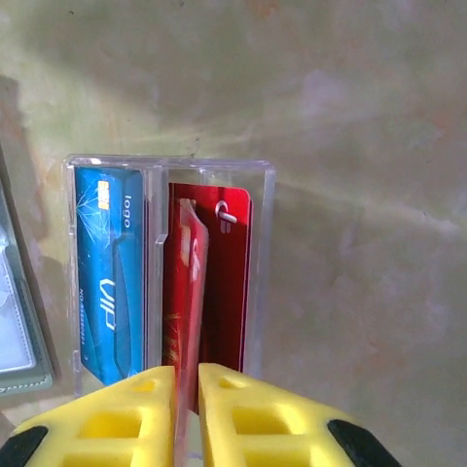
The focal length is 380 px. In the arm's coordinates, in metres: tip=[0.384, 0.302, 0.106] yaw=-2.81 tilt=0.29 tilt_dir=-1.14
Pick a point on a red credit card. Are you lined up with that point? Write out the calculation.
Red credit card: pixel (233, 277)
Spot straight below the gripper: (188, 334)
Offset right in the image ≈ 0.015 m
Offset up in the image ≈ 0.018 m
Image right, in the arm's axes = (cos(yaw), sin(yaw)) = (cos(-2.81), sin(-2.81)) = (-0.946, -0.326)
Image up, in the arm's axes = (-sin(yaw), cos(yaw)) = (0.326, -0.946)
Move = offset right × image right + offset up × image up = 0.015 × (-0.946, -0.326) + 0.018 × (0.326, -0.946) = (-0.008, -0.022) m
New position = tip + move = (0.384, 0.302) + (-0.008, -0.022) = (0.376, 0.280) m
Length of the move = √((-0.008)² + (-0.022)²) = 0.023 m
Lined up (within 0.02 m)? 0.023 ≥ 0.02, so no
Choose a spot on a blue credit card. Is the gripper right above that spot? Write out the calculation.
Blue credit card: pixel (109, 282)
Spot straight below the gripper: (188, 334)
Offset right in the image ≈ -0.032 m
Offset up in the image ≈ 0.010 m
Image right, in the arm's axes = (cos(yaw), sin(yaw)) = (cos(-2.81), sin(-2.81)) = (-0.946, -0.326)
Image up, in the arm's axes = (-sin(yaw), cos(yaw)) = (0.326, -0.946)
Move = offset right × image right + offset up × image up = -0.032 × (-0.946, -0.326) + 0.010 × (0.326, -0.946) = (0.034, 0.001) m
New position = tip + move = (0.384, 0.302) + (0.034, 0.001) = (0.418, 0.303) m
Length of the move = √(0.034² + 0.001²) = 0.034 m
Lined up (within 0.02 m)? 0.034 ≥ 0.02, so no
